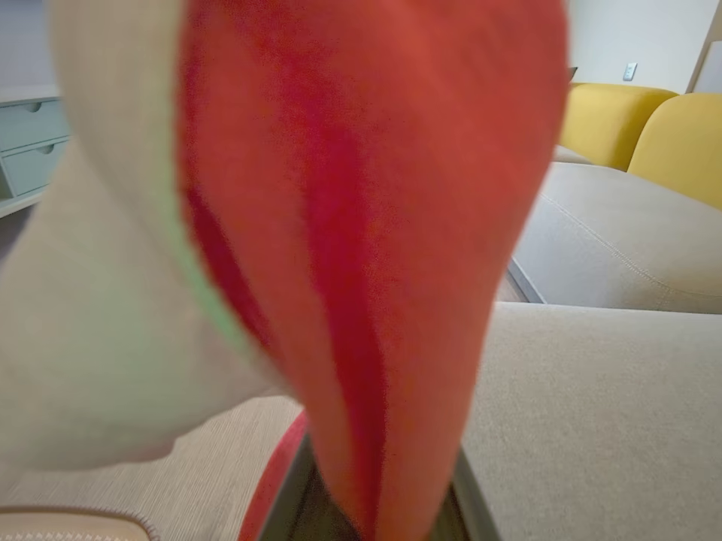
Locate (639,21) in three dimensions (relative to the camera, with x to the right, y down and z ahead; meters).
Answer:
(1.529, -1.373, 1.909)

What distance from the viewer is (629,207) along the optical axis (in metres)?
0.931

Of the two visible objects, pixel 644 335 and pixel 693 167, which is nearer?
pixel 644 335

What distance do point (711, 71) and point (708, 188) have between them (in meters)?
0.805

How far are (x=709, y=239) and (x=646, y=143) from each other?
0.848 m

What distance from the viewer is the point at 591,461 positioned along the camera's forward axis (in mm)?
285

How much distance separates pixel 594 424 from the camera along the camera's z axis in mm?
314

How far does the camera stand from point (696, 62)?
151.2cm

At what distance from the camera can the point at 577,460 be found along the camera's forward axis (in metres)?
0.286

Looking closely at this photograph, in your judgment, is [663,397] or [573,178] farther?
[573,178]

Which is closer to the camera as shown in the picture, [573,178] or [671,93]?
[573,178]

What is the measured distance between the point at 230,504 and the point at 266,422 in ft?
0.535

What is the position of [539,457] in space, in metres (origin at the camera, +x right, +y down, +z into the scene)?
(0.144, 0.151, 0.291)

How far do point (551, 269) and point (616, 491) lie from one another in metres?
0.762

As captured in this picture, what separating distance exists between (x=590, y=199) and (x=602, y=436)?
34.97 inches

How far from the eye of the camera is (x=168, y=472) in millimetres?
651

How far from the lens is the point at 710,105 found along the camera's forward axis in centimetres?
118.1

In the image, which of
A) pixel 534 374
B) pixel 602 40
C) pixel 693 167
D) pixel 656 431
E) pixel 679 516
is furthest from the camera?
pixel 602 40

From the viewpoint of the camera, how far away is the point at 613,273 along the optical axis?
2.328ft

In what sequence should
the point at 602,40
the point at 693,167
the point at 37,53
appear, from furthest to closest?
the point at 602,40 → the point at 37,53 → the point at 693,167

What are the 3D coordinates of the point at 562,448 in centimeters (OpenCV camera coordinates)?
(16.6, 14.7, 29.6)

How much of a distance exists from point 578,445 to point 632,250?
589 mm

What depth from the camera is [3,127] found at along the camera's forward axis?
124.7cm
